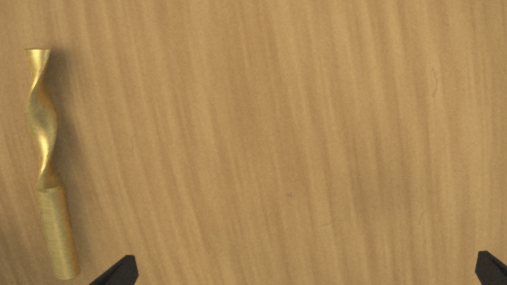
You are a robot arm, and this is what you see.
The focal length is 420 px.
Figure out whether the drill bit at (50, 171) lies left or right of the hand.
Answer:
Left
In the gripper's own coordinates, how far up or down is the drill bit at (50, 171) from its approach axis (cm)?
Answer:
Up by 2 centimeters
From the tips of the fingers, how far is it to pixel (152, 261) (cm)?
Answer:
6 centimeters
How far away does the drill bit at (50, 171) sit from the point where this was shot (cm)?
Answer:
12 centimeters
